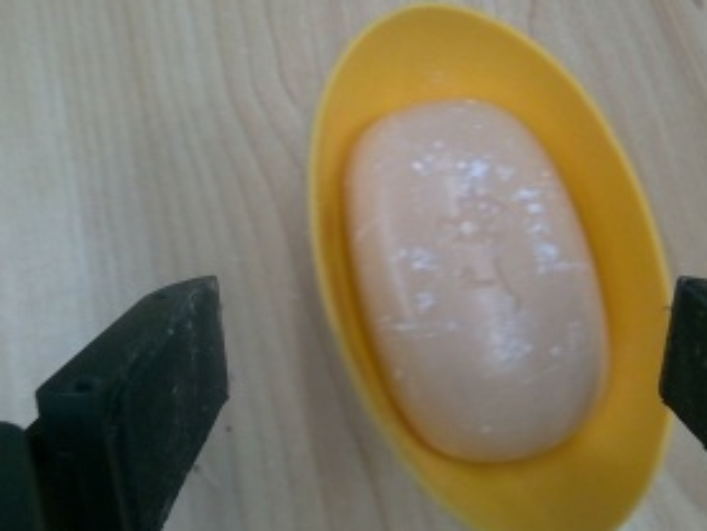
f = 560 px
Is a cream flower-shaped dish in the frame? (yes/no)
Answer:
No.
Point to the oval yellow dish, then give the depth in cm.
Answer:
[626, 228], 14 cm
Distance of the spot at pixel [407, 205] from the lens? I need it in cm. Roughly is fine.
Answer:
13 cm.
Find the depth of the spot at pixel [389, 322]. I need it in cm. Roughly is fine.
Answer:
12 cm.
